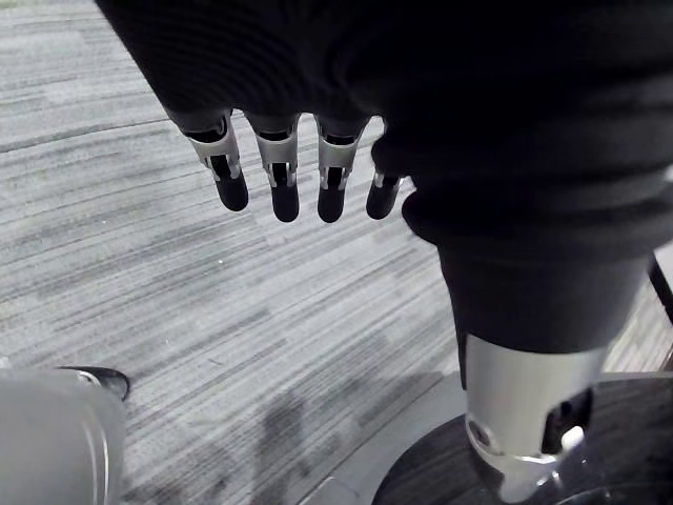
I'd like to know the distance between the surface at column 194, row 162 and the surface at column 29, row 60. I need it in mm.
About 307 millimeters apart.

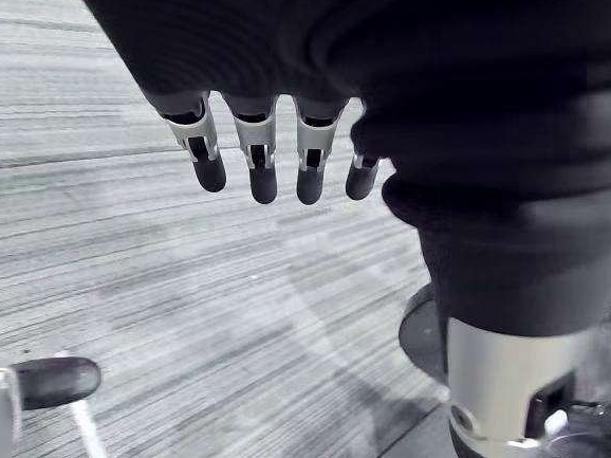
I'd like to know the distance between the surface at column 151, row 194 and the surface at column 7, row 110. I need it in mm.
About 244 millimeters apart.

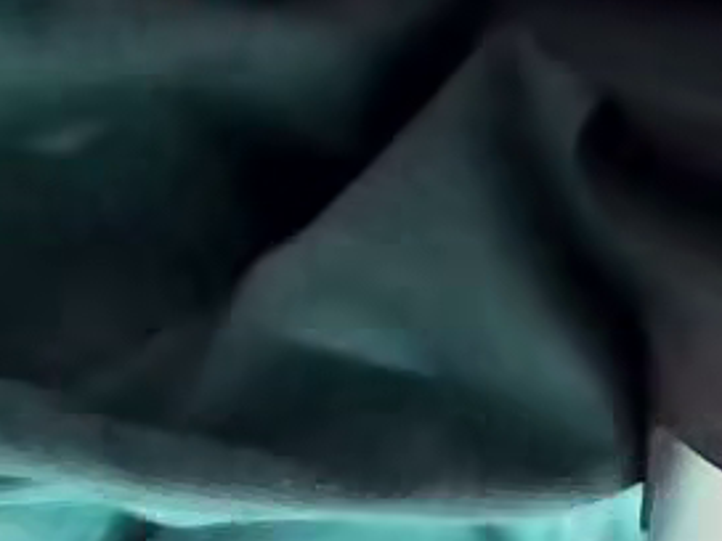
I'd like to know the distance between the surface at column 78, row 473 and the surface at column 521, row 11. I need it in mm.
About 59 millimeters apart.

